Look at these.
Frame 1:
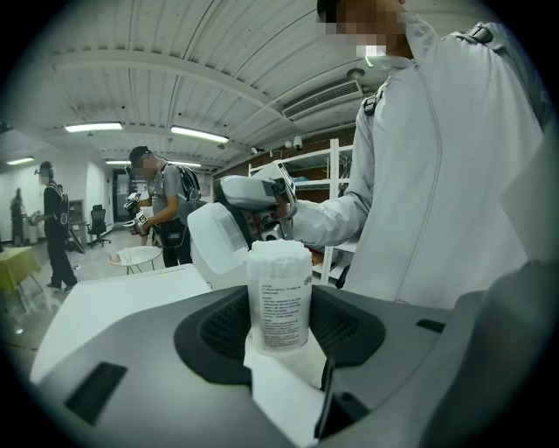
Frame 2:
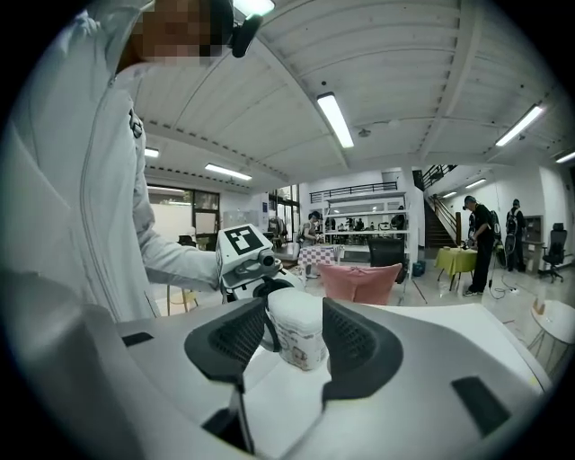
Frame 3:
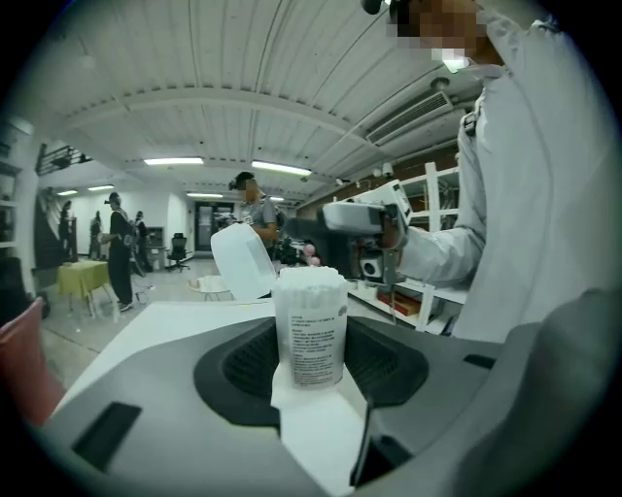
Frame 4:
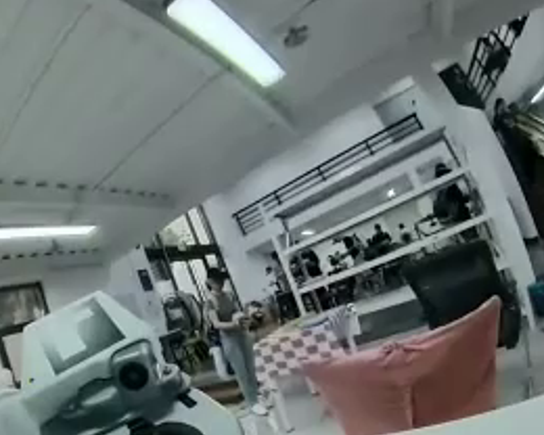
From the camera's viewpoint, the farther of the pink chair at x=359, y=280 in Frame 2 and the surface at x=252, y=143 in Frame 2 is the surface at x=252, y=143 in Frame 2.
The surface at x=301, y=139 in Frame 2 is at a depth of 2.49 metres.
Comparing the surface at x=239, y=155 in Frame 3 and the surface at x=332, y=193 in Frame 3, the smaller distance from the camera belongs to the surface at x=239, y=155 in Frame 3.
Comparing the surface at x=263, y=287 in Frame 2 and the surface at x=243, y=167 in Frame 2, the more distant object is the surface at x=243, y=167 in Frame 2.
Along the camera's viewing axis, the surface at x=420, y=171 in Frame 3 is 2.06 metres out.
